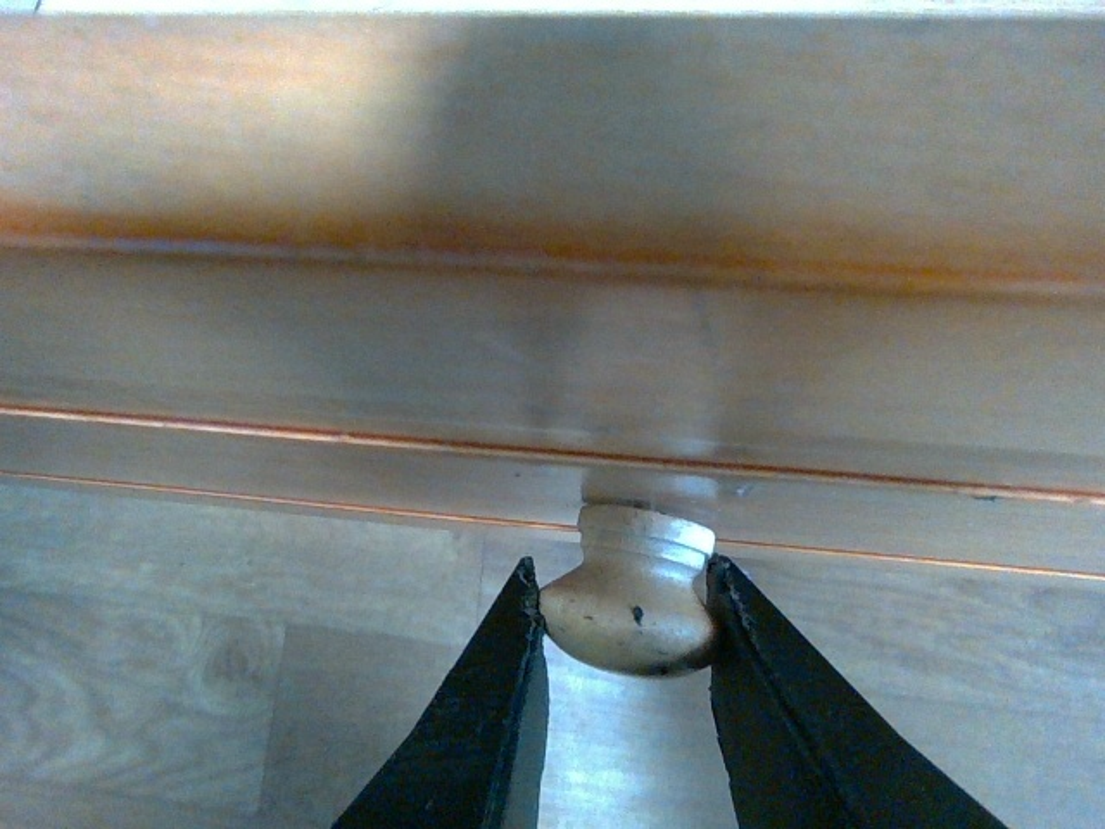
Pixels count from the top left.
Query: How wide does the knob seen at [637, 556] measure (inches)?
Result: 0.7
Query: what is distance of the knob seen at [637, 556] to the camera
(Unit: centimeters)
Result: 8.5
